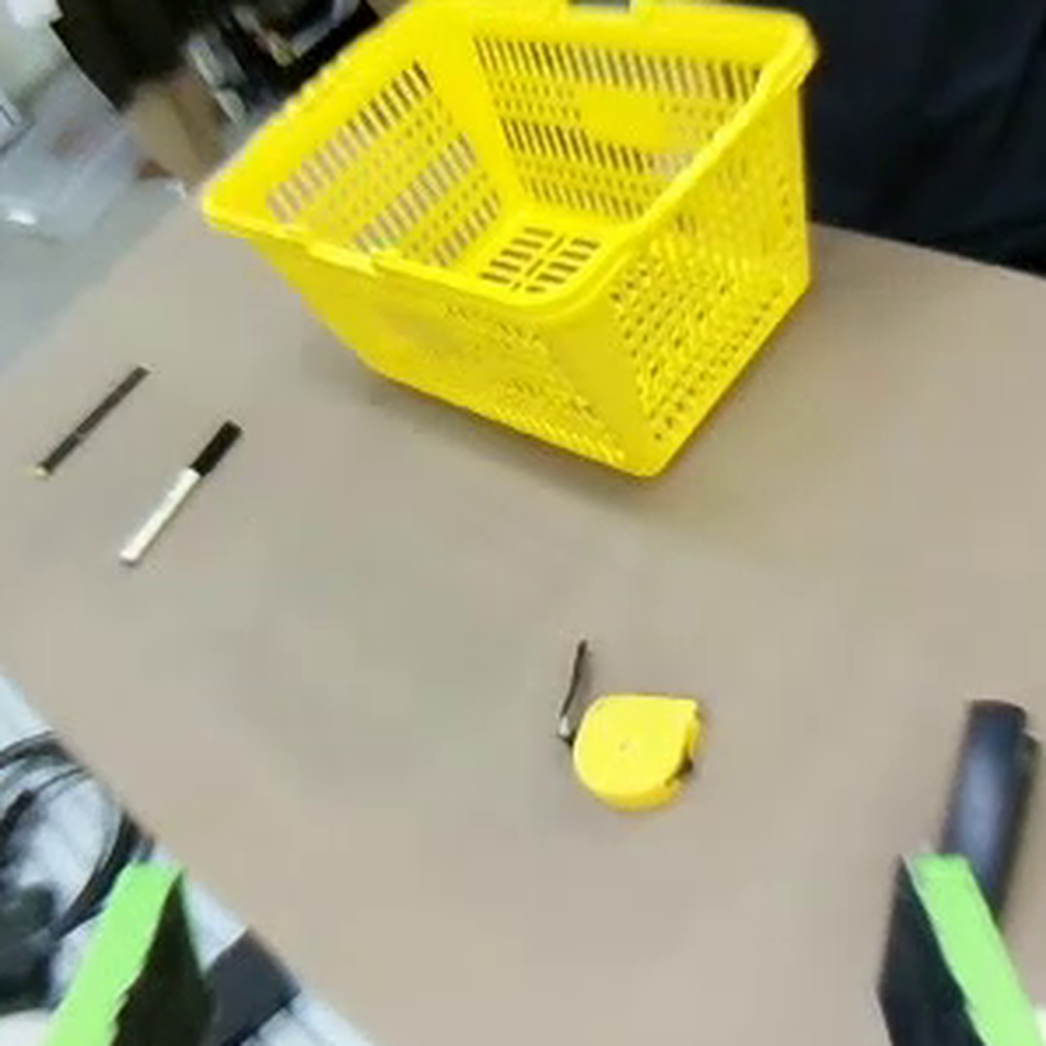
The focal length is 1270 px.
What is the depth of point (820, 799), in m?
0.60
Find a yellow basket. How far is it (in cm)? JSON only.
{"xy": [536, 197], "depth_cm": 97.2}
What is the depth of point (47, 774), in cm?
101.1
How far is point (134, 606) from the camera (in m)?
0.89
